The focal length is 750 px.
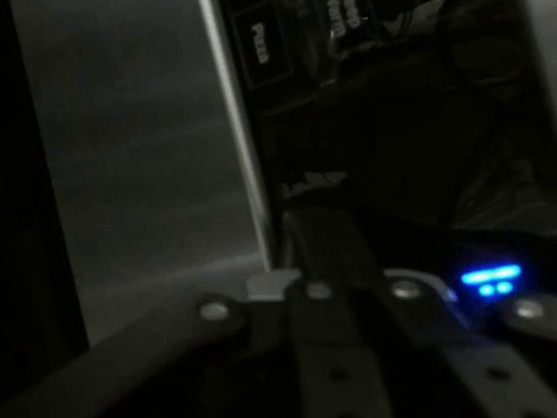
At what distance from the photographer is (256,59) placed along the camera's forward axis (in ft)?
0.586

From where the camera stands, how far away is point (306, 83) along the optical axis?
17.5 centimetres

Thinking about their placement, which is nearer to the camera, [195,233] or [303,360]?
[303,360]

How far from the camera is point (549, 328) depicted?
12.2 centimetres

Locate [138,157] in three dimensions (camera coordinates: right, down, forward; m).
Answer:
(-0.037, -0.013, 0.192)

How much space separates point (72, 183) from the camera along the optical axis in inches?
7.92

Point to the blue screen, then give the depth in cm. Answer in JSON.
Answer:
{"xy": [492, 278], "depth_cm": 16.4}

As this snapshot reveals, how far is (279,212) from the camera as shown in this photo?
0.180 meters

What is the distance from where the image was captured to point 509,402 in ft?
0.318

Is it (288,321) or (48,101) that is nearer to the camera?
(288,321)

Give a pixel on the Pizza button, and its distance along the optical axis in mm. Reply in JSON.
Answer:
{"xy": [262, 46], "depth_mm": 178}

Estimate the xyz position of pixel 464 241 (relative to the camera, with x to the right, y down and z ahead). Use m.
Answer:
(0.038, 0.007, 0.165)

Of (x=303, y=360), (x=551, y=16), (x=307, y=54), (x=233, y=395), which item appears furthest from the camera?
(x=307, y=54)

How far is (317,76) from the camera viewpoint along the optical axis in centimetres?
17.3

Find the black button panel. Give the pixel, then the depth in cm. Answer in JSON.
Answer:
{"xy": [384, 125], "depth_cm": 16.8}

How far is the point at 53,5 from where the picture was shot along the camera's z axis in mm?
198

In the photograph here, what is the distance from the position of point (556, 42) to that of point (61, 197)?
0.419ft

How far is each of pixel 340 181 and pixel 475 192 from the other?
0.096ft

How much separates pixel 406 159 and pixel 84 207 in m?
0.087

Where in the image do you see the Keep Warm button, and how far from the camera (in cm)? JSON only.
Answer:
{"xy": [345, 10], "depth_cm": 16.9}
